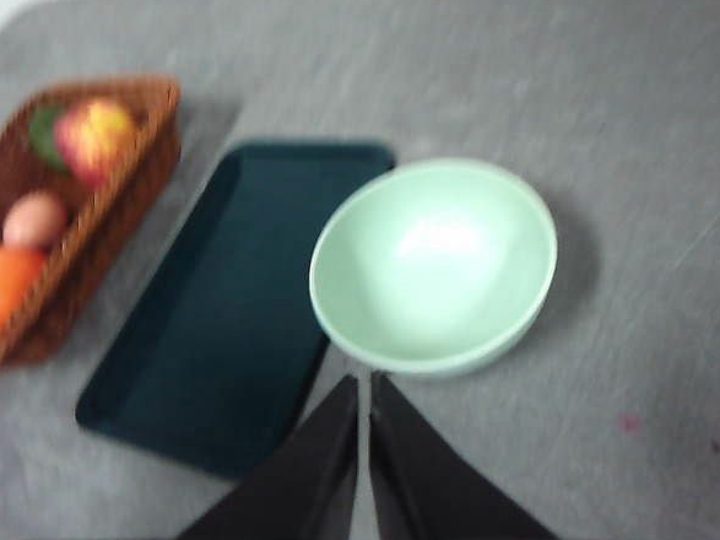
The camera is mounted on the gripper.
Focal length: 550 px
the spot at (16, 60) distance to camera: 77 centimeters
the green bowl at (434, 265) camera distance: 37 centimeters
spatial distance the spot at (602, 102) to the green bowl at (434, 265): 17 centimeters
the spot at (130, 463) distance to camera: 36 centimeters
real distance the spot at (0, 15) to the spot at (147, 512): 91 centimeters
